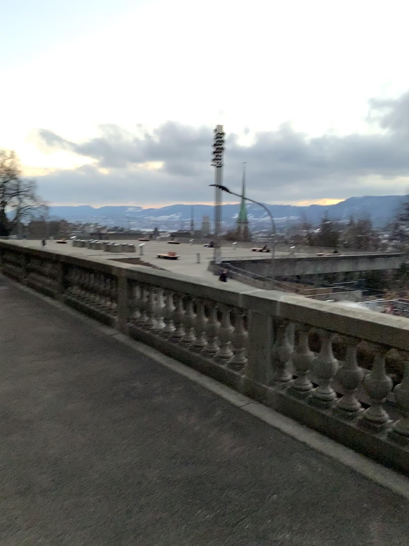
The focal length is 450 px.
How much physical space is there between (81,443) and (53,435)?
11.1 inches

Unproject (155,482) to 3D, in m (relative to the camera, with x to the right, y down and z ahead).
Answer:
(-0.32, 1.45, 3.06)

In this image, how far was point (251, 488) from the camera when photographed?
120 inches

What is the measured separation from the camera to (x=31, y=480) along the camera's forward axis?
9.82 ft

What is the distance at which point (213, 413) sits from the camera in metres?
4.22

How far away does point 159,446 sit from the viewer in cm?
357

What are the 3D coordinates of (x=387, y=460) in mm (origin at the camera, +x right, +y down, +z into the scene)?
(1350, 1419, 3328)

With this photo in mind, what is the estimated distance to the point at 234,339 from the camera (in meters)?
4.85

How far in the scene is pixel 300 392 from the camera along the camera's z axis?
4.11m

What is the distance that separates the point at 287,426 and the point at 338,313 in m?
1.14

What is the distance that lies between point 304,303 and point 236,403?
1.27m

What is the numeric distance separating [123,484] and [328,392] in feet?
5.87

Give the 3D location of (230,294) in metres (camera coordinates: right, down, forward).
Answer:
(0.28, 0.29, 4.77)

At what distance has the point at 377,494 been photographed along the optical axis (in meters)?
3.03

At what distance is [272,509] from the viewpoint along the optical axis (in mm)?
2818

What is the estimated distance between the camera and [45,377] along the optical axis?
16.0ft
